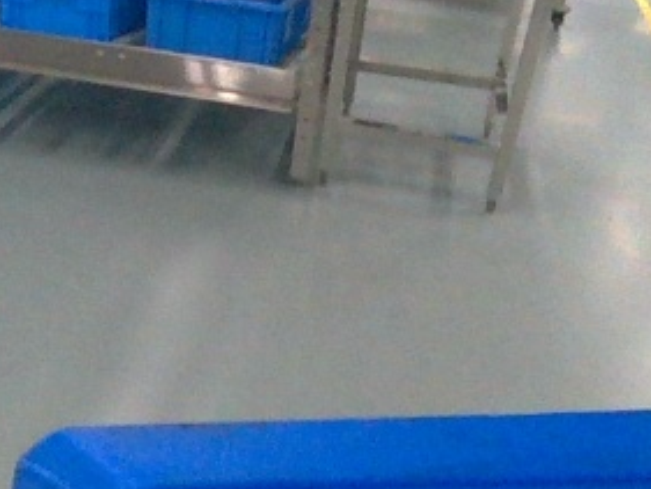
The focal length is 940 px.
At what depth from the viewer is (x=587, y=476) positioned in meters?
0.066

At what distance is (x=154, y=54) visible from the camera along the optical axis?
7.671ft

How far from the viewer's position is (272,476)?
7.0 centimetres

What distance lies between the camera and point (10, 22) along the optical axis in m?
2.409

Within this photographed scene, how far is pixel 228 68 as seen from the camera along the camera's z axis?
91.87 inches

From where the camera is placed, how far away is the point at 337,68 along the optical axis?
2494 mm

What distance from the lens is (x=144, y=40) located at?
2426 millimetres

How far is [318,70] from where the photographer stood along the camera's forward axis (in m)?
2.446

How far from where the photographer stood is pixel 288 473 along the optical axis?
0.070 metres
